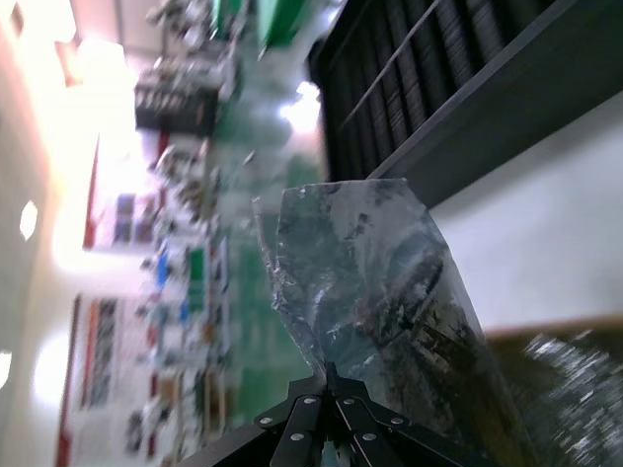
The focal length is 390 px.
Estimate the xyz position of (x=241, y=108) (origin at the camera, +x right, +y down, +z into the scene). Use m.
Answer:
(-1.103, -1.972, 6.079)

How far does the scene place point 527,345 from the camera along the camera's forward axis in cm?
41.9

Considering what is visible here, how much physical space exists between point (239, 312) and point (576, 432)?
565.0 centimetres

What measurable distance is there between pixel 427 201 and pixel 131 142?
8.006m

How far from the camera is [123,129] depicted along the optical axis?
24.689 feet

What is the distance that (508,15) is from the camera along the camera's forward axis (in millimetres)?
366

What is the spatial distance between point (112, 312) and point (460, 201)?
7258 millimetres

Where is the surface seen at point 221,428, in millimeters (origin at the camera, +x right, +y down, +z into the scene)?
(-1368, 2977, 5857)

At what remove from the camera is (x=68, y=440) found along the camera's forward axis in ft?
19.243

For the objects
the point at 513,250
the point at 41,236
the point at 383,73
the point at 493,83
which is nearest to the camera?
the point at 493,83

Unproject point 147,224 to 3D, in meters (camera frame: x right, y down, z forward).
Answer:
(-3.062, -0.166, 7.204)

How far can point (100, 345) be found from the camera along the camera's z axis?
645.1 centimetres

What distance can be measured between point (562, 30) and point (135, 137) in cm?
828.1

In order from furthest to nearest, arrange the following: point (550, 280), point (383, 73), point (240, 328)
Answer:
point (240, 328) > point (383, 73) > point (550, 280)

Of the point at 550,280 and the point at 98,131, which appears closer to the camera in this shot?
the point at 550,280

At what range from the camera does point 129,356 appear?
6.499 m

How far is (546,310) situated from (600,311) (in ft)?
0.187

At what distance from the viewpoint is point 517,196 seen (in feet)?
1.557

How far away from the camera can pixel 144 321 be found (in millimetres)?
6730

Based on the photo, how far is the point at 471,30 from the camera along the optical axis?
406 mm

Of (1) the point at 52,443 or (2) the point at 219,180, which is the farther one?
(2) the point at 219,180

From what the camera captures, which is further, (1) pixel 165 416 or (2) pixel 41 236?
(2) pixel 41 236

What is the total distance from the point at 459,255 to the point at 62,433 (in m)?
7.347
